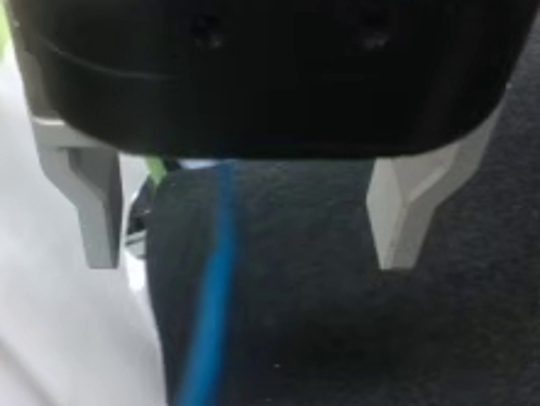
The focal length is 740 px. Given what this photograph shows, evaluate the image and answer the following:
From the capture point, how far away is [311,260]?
2.510 ft

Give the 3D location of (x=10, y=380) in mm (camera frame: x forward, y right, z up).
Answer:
(461, -165, -113)

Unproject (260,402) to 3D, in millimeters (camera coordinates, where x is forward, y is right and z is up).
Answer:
(724, -10, -194)

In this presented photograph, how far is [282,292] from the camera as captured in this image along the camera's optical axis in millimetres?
760

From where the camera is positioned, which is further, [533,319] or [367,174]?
[367,174]

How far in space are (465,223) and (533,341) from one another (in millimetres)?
127

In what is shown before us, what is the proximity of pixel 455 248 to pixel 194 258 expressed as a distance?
0.266m

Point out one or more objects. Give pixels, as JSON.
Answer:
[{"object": "blue cable", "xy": [206, 336]}]

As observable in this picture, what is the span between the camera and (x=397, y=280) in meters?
0.737

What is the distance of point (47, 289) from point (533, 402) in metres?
0.406

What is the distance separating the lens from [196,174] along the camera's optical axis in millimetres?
906

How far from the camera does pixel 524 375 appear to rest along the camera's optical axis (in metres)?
0.656

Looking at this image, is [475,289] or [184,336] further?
[184,336]

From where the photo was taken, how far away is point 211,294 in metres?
0.776

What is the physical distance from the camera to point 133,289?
2.483ft

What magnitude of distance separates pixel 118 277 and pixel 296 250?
185 mm

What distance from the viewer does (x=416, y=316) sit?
0.718m

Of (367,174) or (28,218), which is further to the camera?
(367,174)
